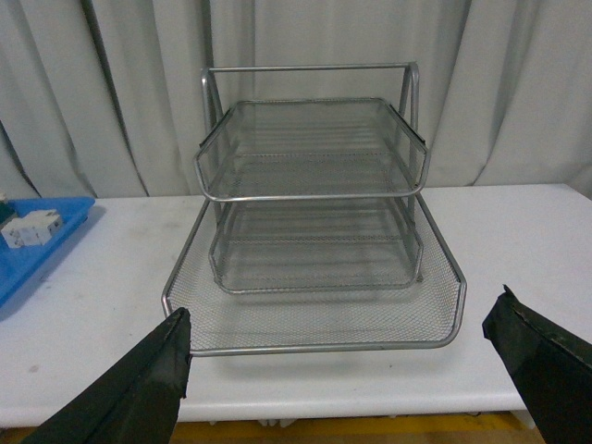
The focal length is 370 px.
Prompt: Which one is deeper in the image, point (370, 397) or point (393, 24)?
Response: Point (393, 24).

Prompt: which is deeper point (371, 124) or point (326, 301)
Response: Point (371, 124).

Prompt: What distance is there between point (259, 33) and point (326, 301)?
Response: 16.5 inches.

